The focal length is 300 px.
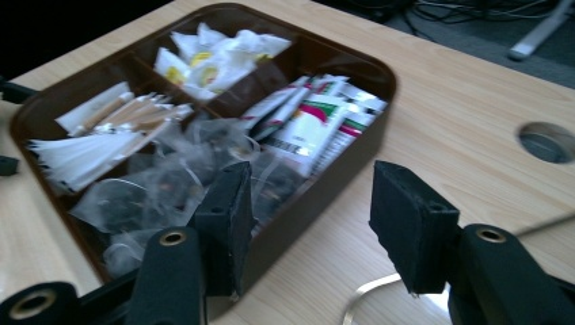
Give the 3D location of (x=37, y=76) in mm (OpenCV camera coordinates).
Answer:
(-338, -116, 396)

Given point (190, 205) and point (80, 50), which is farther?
point (80, 50)

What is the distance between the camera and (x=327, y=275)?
0.692 feet

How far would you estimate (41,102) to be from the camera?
0.863ft

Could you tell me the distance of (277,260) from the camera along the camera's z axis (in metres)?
0.218

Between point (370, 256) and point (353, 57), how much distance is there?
0.172 meters

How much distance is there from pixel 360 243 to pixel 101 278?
6.66 inches

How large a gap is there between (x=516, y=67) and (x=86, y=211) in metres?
1.657

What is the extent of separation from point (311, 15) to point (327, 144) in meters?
0.288

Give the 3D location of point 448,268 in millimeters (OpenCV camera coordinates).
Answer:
(39, 26, 71)

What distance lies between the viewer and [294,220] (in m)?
0.199

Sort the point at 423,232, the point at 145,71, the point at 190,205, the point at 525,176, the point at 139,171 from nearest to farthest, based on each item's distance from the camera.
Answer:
the point at 423,232 < the point at 190,205 < the point at 139,171 < the point at 525,176 < the point at 145,71

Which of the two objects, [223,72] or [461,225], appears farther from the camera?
[223,72]

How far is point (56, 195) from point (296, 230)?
16.8cm

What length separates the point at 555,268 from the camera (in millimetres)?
201

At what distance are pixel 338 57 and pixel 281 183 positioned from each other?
148 mm

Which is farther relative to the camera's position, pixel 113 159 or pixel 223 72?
pixel 223 72

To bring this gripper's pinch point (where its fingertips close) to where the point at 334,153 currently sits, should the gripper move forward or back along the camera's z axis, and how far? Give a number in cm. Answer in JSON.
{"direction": "forward", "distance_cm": 11.2}

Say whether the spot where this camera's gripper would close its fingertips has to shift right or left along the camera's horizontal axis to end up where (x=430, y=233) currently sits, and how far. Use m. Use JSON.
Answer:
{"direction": "right", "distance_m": 0.025}

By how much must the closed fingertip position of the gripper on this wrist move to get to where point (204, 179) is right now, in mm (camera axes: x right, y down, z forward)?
(-67, 6, 96)

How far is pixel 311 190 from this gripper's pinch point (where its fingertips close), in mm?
82

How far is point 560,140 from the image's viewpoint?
0.882 feet

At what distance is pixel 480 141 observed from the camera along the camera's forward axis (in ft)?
0.884

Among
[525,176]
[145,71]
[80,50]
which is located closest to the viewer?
[525,176]

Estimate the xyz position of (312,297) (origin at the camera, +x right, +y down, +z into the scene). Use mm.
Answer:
(18, 93, 203)

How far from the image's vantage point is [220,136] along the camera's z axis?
22.4cm

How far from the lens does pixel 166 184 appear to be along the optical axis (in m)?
0.211
